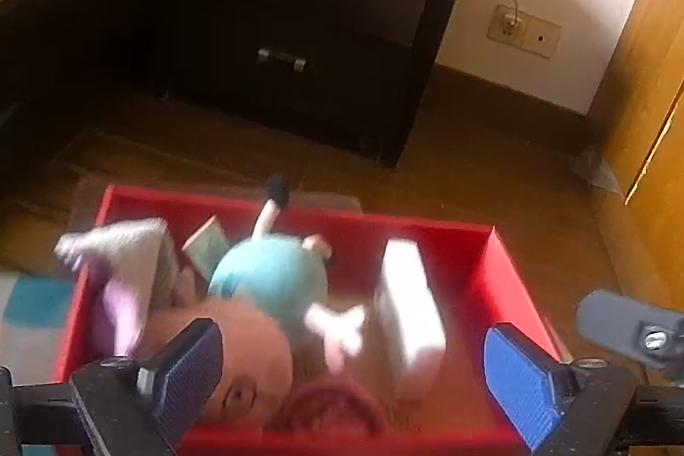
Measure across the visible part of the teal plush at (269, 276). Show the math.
Physical size ≈ 5.8 cm
Endpoints: (228, 251), (314, 303)
Size in pixels = √((314 - 228)² + (303 - 251)²) = 100 px
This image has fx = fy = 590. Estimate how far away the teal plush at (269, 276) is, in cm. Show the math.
Depth = focal length · physical size / size in pixels = 590 · 5.8 / 100 = 34.2 cm
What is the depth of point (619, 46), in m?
1.264
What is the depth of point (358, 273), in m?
0.413
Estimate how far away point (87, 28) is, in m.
0.819
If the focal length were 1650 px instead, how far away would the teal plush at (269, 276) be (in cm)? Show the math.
Depth = focal length · physical size / size in pixels = 1650 · 5.8 / 100 = 95.7 cm
